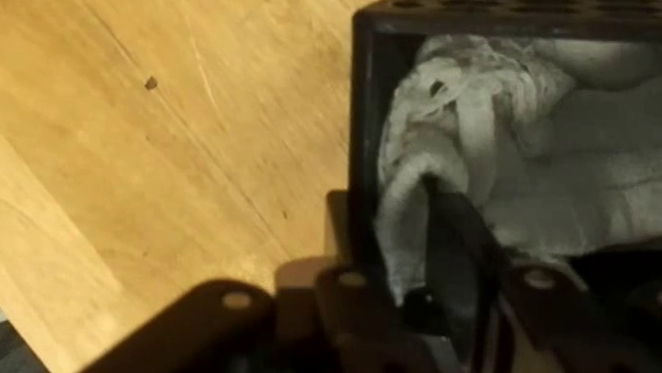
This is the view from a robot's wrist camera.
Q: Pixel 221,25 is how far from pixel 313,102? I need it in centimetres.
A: 4.8 cm
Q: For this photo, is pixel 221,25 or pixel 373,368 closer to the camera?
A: pixel 373,368
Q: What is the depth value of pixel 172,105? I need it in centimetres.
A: 33.1 cm
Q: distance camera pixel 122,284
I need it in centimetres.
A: 36.8 cm
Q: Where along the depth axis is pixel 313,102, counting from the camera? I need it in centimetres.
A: 31.3 cm
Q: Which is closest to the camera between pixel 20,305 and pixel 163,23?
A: pixel 163,23
